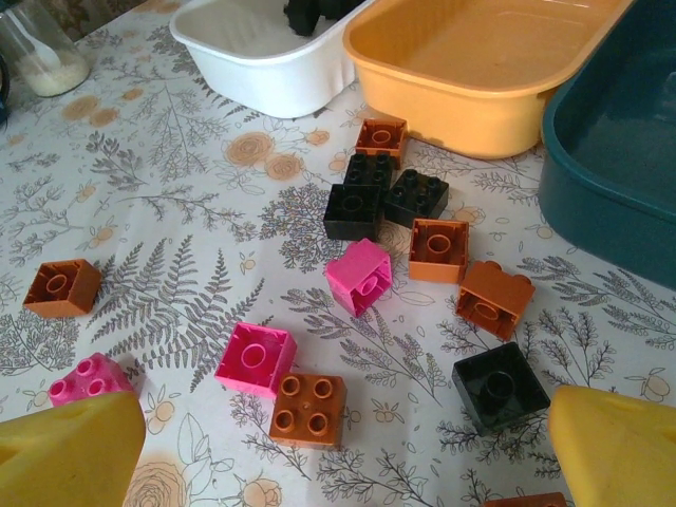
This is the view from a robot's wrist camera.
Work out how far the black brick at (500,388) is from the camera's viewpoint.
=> The black brick at (500,388) sits about 18.6 centimetres away.
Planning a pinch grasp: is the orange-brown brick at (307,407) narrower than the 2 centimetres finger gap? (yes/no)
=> no
